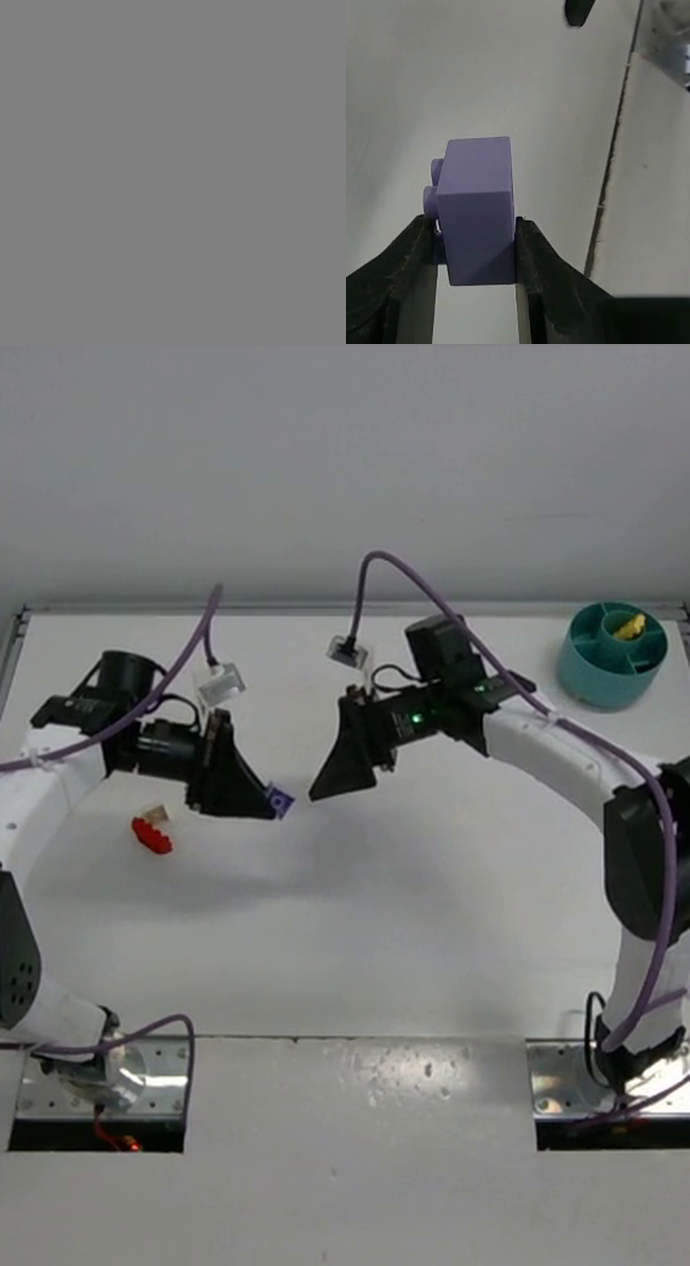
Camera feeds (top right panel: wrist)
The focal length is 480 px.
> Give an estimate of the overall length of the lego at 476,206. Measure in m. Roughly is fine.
About 0.04 m, I think.
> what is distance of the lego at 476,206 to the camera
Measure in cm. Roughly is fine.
Its depth is about 12 cm.
